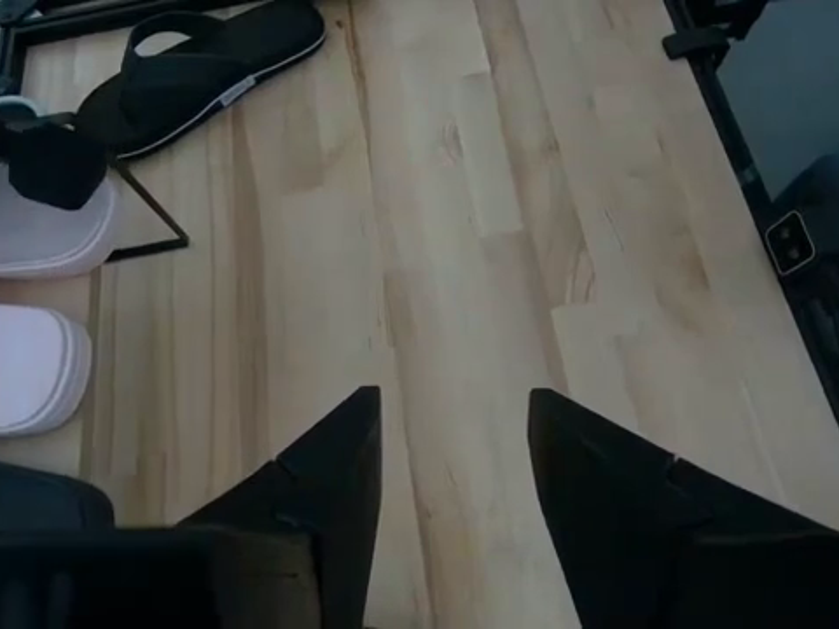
If the pale pink slide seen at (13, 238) had to be moved to sit on the centre marker, should it go left or right? Answer: right
With the camera turning leftward, would whatever is at the centre of the current view leave the shot earlier or later than the pale pink slide? Answer: earlier
